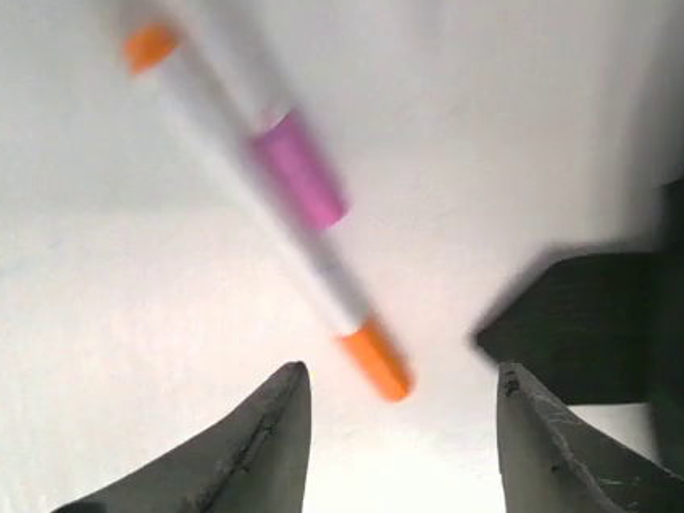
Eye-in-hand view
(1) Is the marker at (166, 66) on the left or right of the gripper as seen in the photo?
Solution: left
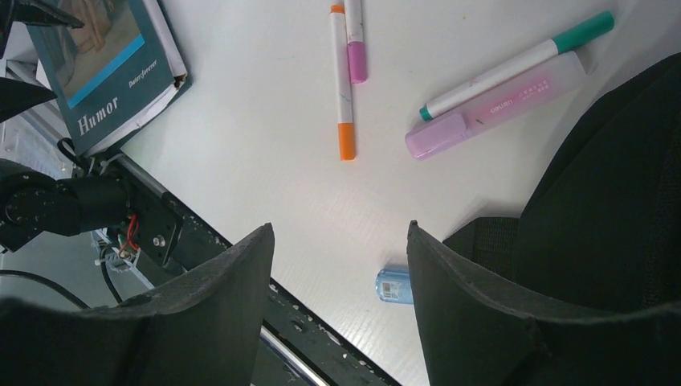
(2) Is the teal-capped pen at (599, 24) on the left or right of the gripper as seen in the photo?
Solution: right
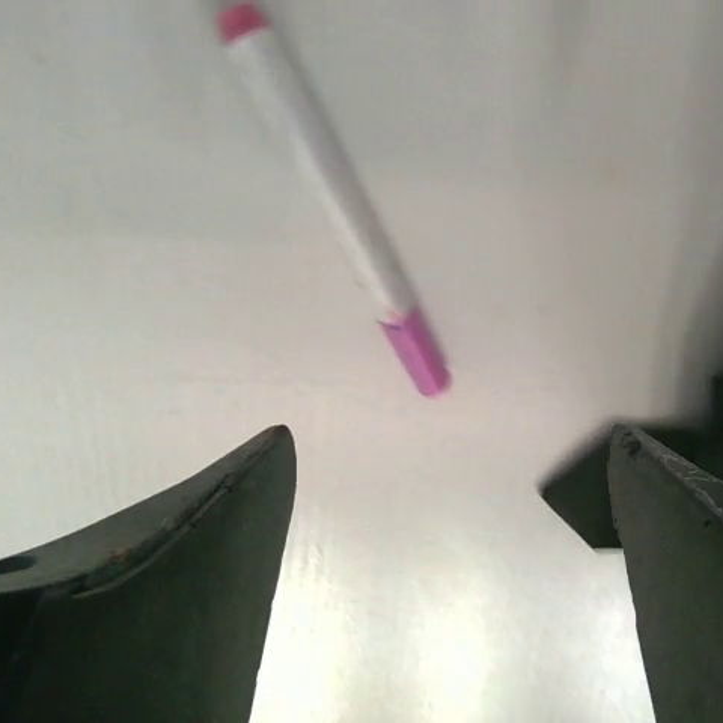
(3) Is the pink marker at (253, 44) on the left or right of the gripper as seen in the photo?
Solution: left
